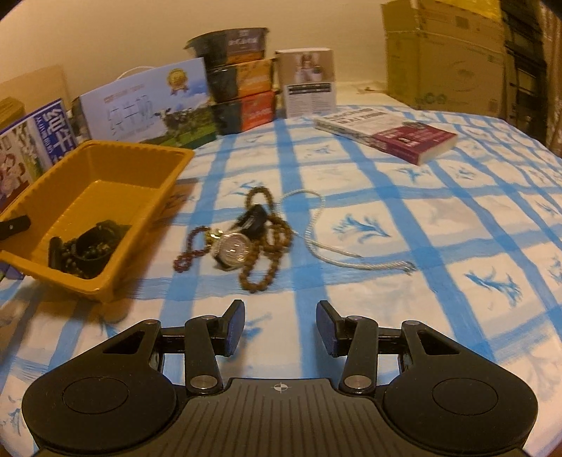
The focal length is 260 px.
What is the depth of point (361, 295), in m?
0.21
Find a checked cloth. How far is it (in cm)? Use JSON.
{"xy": [403, 218], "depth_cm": 27.7}
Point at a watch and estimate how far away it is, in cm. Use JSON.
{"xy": [234, 250], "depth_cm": 24.6}
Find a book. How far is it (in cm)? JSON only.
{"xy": [386, 135], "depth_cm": 43.7}
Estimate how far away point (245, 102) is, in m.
0.56
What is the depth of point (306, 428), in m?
0.04
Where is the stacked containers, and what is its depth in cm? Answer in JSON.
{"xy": [242, 81], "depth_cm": 53.7}
